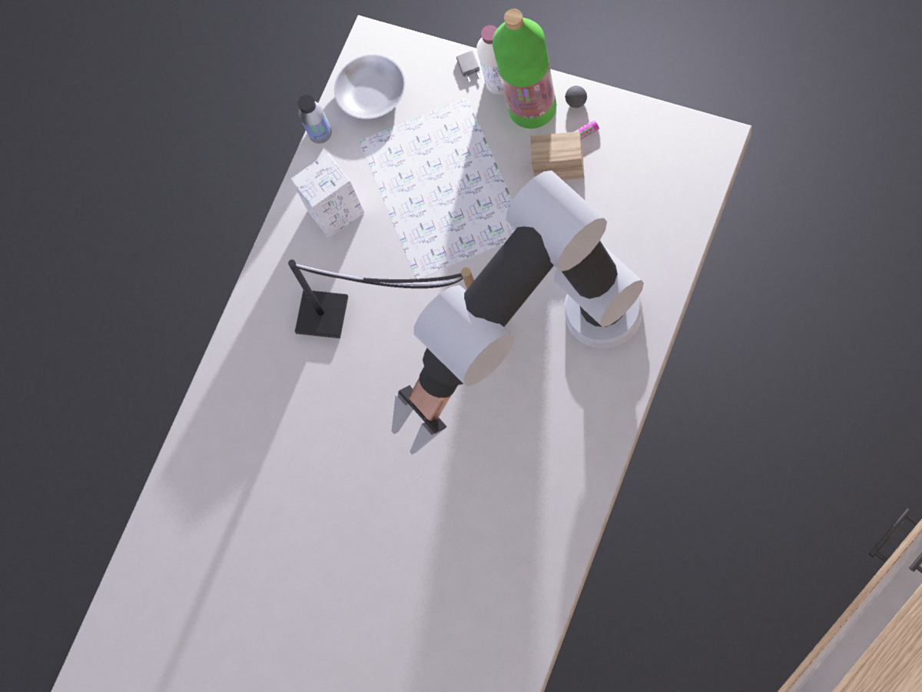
- depth reading for point (810, 570): 3.5 m
- viewer distance to the bottle located at (525, 71): 2.9 m
- point (444, 111) distance from viewpoint: 3.2 m
- camera-to-plug located at (468, 64) distance: 3.2 m
- the box located at (328, 195) depth estimate: 3.0 m
- Euclidean distance the box located at (328, 195) to the plug located at (468, 64): 0.4 m
- measured depth of the bowl located at (369, 86): 3.2 m
- point (80, 385) range from camera: 3.9 m
